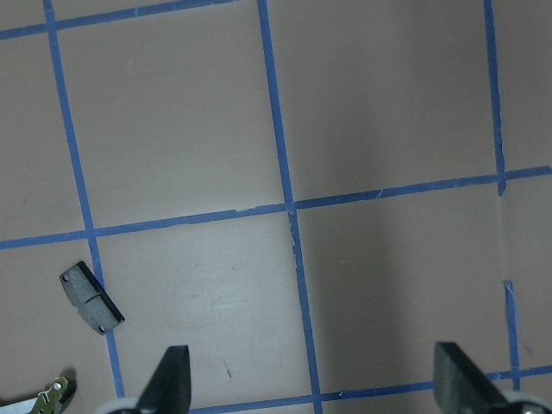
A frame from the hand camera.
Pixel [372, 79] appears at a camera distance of 450 millimetres.
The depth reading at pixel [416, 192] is 462 millimetres.
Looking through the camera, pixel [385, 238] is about 469 millimetres away.
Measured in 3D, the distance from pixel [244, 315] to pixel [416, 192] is 249 millimetres.
